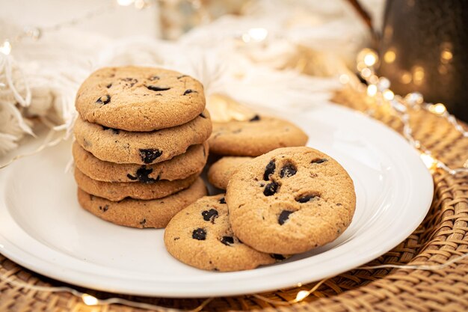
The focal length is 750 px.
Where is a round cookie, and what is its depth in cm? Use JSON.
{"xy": [140, 141], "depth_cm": 33.7}
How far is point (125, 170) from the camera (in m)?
0.347
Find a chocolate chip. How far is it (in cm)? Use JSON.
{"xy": [143, 175], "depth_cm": 34.7}
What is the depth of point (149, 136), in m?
0.339
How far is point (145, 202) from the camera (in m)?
0.361
